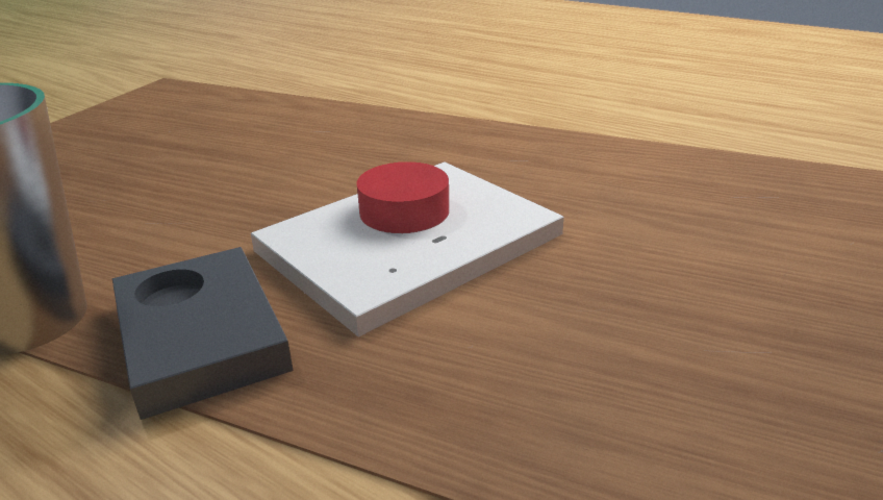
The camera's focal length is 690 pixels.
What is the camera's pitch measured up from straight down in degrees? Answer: 59°
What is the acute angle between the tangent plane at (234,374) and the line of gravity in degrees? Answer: 0°
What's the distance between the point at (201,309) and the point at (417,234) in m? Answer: 0.12 metres
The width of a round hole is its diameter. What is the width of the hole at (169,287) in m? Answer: 0.03 metres
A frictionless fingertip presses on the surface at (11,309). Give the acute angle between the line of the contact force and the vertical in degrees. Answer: 84°
